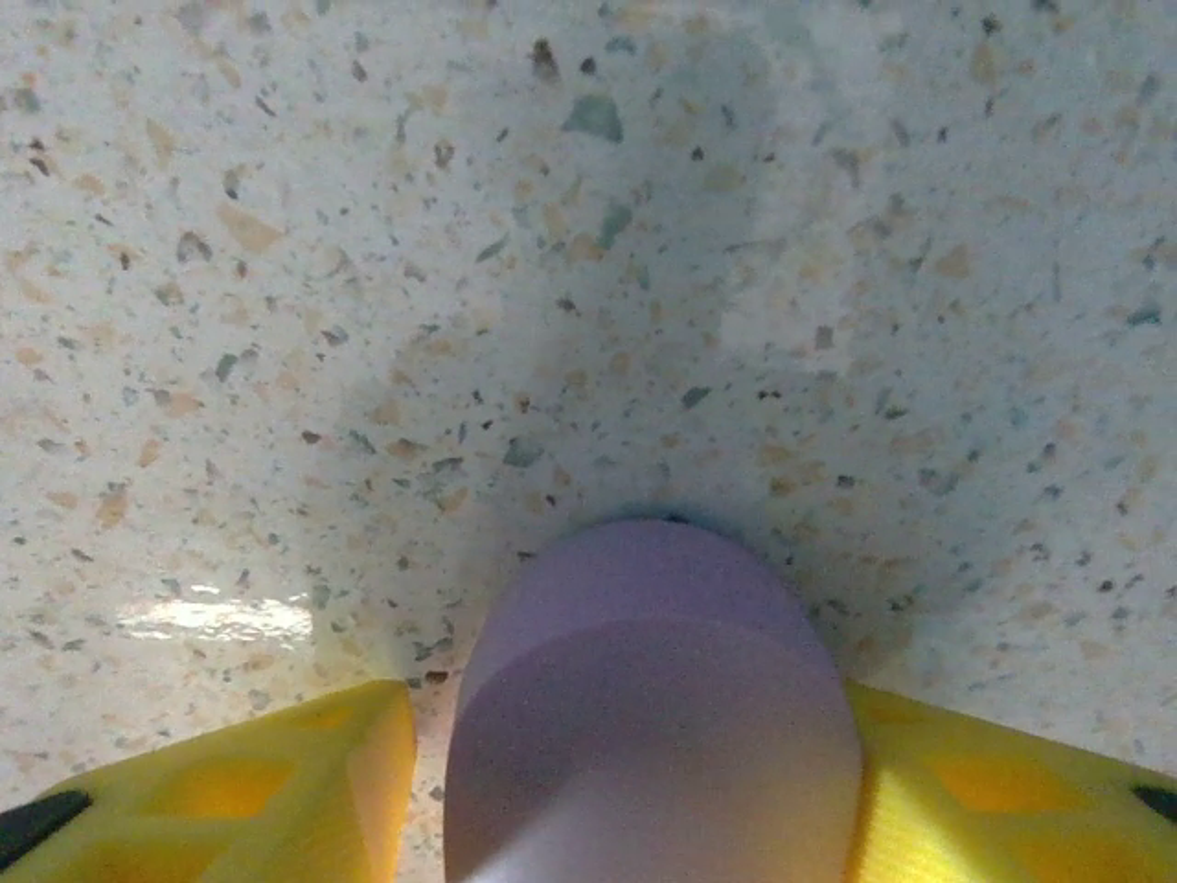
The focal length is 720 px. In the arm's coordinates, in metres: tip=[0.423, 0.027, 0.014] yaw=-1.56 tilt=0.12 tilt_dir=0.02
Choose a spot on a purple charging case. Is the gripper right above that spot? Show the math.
Purple charging case: pixel (653, 720)
Where the gripper would land: (601, 716)
Error right in the image ≈ 0.005 m
Error up in the image ≈ 0.018 m
Image right, in the arm's axes = (cos(yaw), sin(yaw)) = (cos(-1.56), sin(-1.56)) = (0.011, -1.000)
Image up, in the arm's axes = (-sin(yaw), cos(yaw)) = (1.000, 0.011)
Move = error right × image right + error up × image up = 0.005 × (0.011, -1.000) + 0.018 × (1.000, 0.011) = (0.018, -0.005) m
Target = tip + move = (0.423, 0.027) + (0.018, -0.005) = (0.441, 0.022) m
Distance to move = √(0.018² + (-0.005)²) = 0.019 m
Lined up (within 0.02 m)? 0.019 < 0.02, so yes
